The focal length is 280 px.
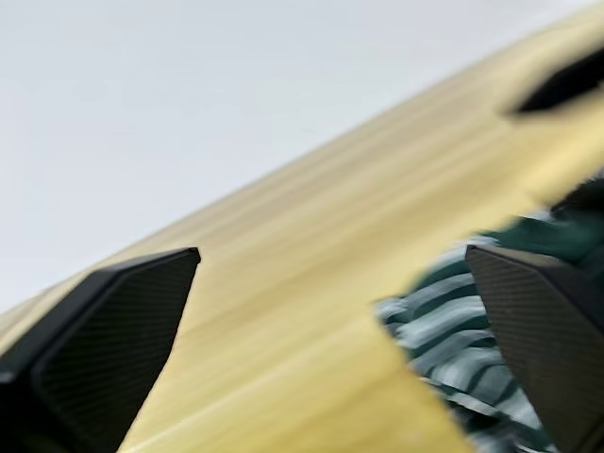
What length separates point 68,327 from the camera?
0.167 feet

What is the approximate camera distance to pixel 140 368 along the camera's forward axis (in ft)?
0.220

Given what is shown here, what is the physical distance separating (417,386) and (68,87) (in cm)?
66.9

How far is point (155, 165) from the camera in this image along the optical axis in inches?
22.22

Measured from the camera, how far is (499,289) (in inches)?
3.12

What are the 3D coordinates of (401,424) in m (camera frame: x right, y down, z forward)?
(0.057, 0.114, 0.179)

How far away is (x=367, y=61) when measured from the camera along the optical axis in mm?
574

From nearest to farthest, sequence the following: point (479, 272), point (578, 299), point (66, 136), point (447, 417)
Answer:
point (578, 299)
point (479, 272)
point (447, 417)
point (66, 136)

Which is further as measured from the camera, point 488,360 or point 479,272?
point 488,360

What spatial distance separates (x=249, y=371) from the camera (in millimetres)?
261

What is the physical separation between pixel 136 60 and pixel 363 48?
41.4 cm

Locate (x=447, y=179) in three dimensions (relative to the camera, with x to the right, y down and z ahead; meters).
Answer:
(0.186, -0.084, 0.389)

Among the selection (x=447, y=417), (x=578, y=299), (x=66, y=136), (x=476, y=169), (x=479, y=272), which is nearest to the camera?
(x=578, y=299)

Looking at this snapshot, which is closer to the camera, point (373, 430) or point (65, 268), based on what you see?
point (373, 430)

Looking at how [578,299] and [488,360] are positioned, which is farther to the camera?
[488,360]

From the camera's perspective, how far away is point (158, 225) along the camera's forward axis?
0.618 meters

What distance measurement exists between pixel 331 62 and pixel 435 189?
35.0 centimetres

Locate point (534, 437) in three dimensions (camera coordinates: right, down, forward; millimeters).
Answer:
(117, 102, 147)

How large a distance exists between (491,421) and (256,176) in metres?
0.554

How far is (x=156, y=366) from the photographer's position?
7.3 centimetres

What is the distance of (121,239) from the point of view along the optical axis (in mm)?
616

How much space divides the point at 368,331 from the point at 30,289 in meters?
0.767

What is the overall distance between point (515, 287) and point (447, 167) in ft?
1.263
